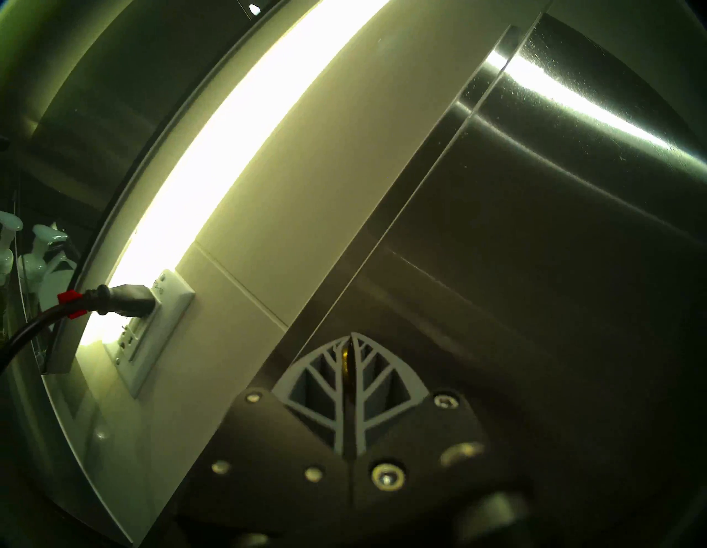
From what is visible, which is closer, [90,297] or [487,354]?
[487,354]

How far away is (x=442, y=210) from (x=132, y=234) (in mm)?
244

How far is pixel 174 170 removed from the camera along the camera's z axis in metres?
0.209

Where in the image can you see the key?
(347,358)

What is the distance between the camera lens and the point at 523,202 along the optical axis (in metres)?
0.152

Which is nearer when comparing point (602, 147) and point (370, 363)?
point (370, 363)

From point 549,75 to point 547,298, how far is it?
6.50 inches

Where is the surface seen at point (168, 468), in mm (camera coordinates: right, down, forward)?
(-153, 167, 190)

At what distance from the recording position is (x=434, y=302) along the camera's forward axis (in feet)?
0.511

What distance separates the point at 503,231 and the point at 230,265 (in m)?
0.193

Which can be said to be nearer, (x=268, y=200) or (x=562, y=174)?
(x=562, y=174)

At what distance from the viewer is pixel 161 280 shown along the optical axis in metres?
0.217

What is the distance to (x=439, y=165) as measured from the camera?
170 mm

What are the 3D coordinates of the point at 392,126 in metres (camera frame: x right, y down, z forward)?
(0.032, -0.107, 0.189)

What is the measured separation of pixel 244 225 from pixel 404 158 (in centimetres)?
13.1

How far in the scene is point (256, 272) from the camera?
0.198m

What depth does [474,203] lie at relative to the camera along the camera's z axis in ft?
0.524

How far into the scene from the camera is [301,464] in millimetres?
52
